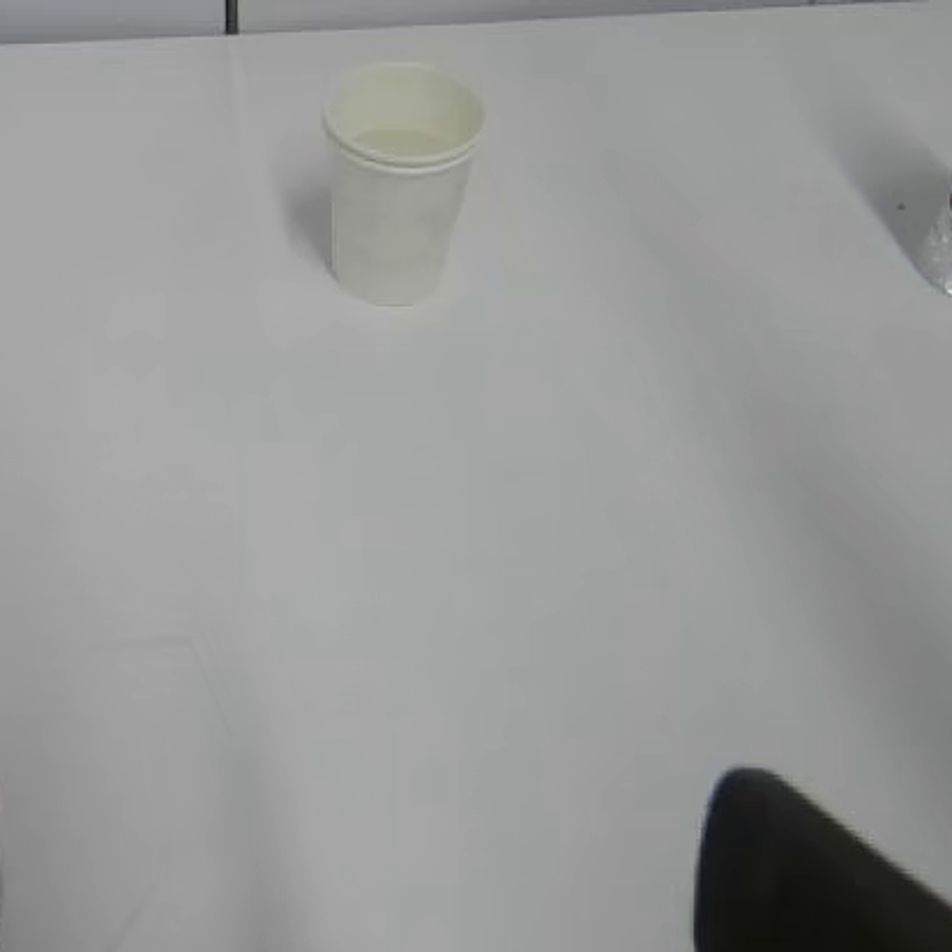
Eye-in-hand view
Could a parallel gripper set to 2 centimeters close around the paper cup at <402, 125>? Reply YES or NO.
NO
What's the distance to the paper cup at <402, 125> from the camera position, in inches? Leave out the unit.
20.5
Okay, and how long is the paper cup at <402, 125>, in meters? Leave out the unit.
0.102
